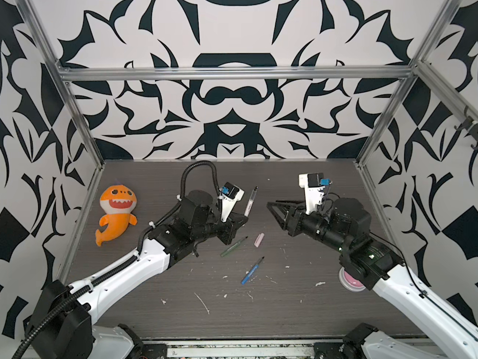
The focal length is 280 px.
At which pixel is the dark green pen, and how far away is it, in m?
(227, 251), 0.958 m
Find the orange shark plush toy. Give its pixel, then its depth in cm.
(117, 202), 98.5 cm
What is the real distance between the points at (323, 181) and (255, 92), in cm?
56.6
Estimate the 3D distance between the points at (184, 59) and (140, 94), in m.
0.216
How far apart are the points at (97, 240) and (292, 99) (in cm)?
88.1
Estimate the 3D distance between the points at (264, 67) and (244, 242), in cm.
62.7
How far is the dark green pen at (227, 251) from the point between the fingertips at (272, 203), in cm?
32.7
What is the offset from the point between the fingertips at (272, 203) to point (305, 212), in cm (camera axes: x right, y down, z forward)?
5.8, 1.8, -8.4
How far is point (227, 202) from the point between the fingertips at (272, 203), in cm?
11.5
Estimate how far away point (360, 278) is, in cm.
51.9
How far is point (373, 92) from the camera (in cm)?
105.2
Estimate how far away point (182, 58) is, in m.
0.942
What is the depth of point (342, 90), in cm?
104.2
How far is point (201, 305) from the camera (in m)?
0.847
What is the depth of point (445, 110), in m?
0.792
